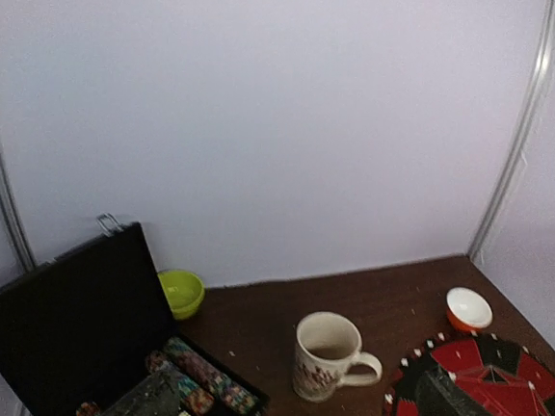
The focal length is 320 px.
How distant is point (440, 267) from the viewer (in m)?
0.80

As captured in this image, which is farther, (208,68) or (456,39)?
(456,39)

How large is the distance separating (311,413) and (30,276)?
459 millimetres

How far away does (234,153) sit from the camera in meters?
0.56

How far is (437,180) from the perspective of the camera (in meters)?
0.71

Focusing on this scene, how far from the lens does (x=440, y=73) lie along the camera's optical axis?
57.6cm

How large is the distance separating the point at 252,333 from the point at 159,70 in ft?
1.60

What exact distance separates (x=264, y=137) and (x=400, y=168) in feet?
1.01

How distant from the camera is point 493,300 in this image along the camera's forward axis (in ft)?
2.25

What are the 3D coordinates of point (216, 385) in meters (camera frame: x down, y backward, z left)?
(0.267, -0.435, 0.096)

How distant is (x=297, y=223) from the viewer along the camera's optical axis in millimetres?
668

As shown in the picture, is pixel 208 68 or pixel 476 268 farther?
pixel 476 268

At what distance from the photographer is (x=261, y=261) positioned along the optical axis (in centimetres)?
68.9

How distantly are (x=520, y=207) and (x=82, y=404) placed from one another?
43.44 inches

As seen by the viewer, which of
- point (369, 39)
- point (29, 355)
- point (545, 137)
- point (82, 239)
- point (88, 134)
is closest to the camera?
point (29, 355)

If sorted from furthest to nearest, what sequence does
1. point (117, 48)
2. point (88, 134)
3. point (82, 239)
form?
point (82, 239)
point (88, 134)
point (117, 48)

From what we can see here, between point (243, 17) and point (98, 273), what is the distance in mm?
444

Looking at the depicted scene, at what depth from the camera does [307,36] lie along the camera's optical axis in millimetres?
491

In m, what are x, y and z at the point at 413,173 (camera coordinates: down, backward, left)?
(-0.079, -0.682, -0.305)

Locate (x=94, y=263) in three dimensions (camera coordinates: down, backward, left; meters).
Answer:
(0.076, -0.413, 0.264)

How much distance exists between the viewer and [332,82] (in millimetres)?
541

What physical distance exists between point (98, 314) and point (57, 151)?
28.7 centimetres

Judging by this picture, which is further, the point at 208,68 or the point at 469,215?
the point at 469,215
